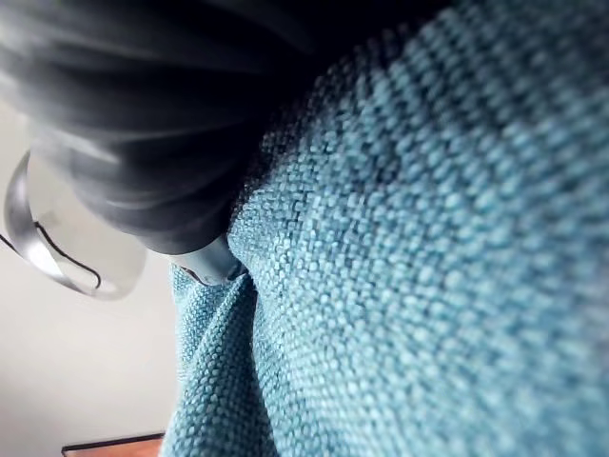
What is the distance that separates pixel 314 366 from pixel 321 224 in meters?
0.031

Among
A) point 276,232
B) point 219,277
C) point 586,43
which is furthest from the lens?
point 219,277

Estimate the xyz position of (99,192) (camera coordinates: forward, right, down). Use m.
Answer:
(0.060, -0.041, -0.010)

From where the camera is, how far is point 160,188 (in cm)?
6.0

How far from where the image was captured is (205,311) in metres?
0.094

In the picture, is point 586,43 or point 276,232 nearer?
point 586,43

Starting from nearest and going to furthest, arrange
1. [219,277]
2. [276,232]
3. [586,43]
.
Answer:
1. [586,43]
2. [276,232]
3. [219,277]

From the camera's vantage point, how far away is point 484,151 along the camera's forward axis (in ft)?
0.143

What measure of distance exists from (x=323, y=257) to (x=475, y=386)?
3.2 centimetres

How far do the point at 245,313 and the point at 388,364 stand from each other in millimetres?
44

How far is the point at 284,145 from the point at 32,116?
4.4 centimetres

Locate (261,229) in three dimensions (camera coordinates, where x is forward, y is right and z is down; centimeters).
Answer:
(6.8, -0.8, -0.2)

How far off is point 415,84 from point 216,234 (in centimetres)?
5.5

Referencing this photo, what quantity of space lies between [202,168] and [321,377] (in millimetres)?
51

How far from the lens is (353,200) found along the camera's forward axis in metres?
0.054

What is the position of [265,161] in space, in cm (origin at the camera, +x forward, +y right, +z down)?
(6.5, -0.7, -1.7)

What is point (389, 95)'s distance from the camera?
0.049 m

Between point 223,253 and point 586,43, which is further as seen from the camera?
point 223,253

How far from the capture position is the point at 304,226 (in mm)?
61

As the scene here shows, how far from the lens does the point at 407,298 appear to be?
0.159 feet

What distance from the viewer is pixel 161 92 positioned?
4.6cm

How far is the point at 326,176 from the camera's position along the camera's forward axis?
5.7 cm

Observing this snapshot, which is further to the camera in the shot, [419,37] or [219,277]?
[219,277]
